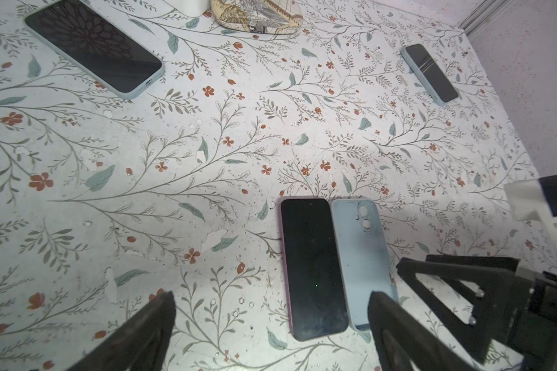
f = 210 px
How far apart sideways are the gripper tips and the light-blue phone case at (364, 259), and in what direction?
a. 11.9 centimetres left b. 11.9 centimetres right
b
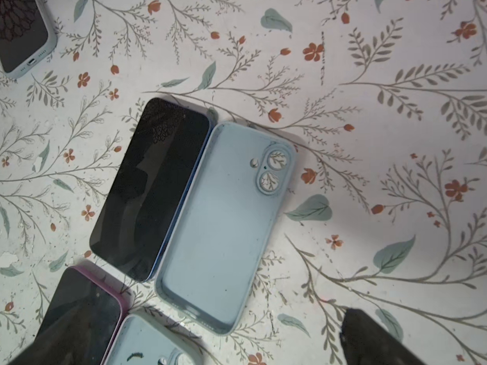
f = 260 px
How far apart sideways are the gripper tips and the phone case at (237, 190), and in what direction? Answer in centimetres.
1.5 centimetres right
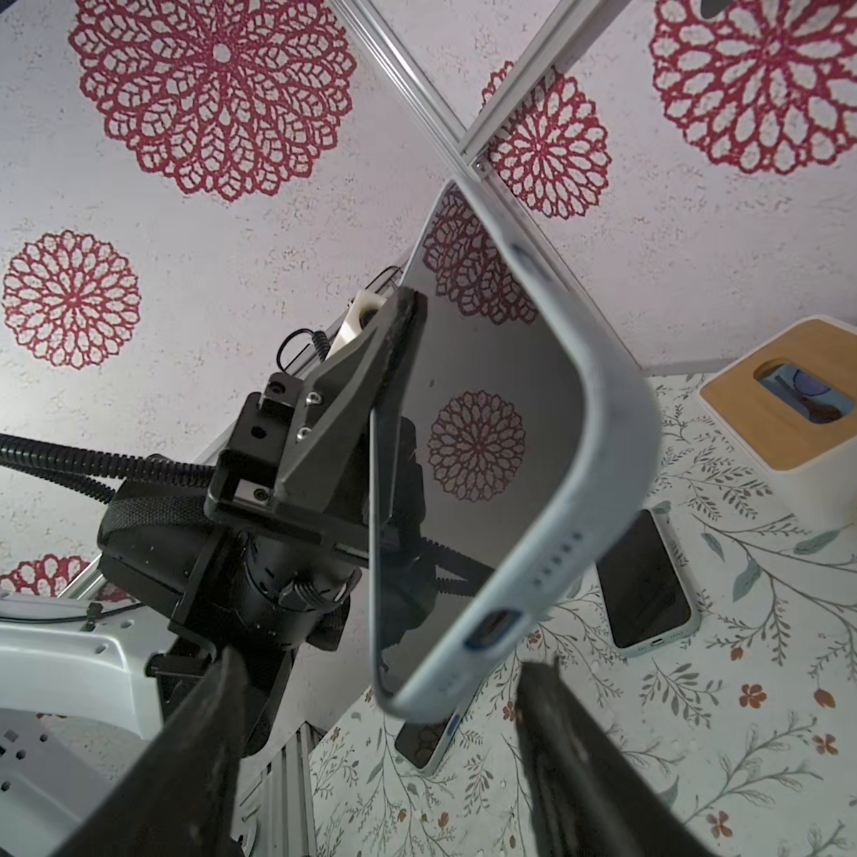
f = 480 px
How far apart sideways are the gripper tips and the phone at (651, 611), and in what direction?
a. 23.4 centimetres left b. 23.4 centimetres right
b
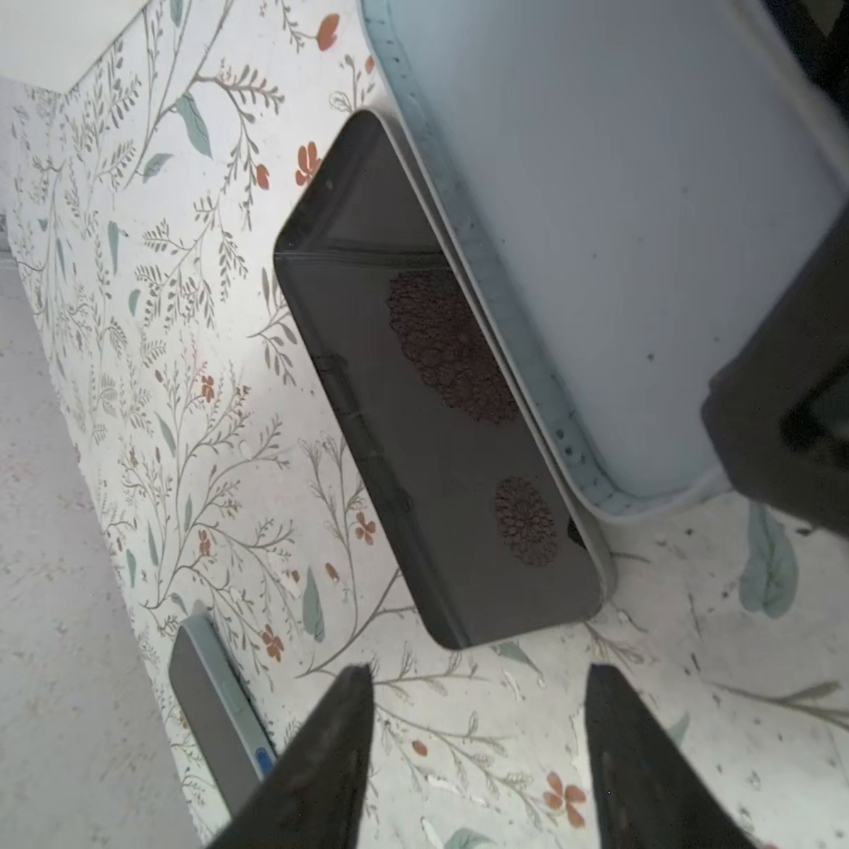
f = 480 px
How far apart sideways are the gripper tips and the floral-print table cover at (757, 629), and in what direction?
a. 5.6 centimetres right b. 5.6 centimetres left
a
